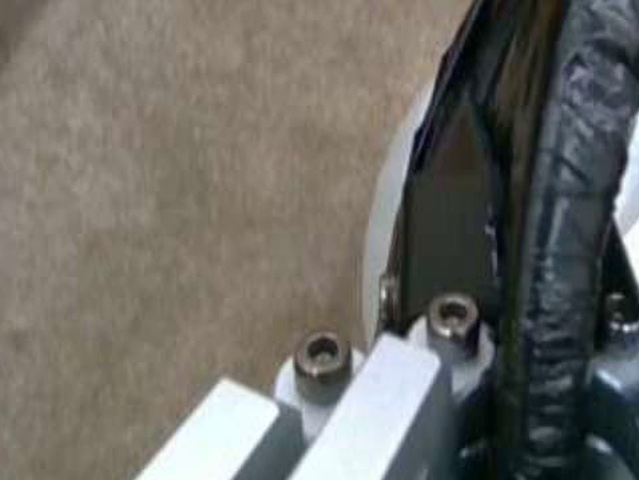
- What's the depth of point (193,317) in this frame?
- 495 millimetres
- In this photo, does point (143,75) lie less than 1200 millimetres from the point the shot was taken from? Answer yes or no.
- yes
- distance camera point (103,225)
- 512 millimetres
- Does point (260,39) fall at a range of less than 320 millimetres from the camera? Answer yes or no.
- no
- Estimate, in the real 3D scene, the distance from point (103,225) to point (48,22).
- 157 millimetres
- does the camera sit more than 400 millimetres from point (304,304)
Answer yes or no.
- yes
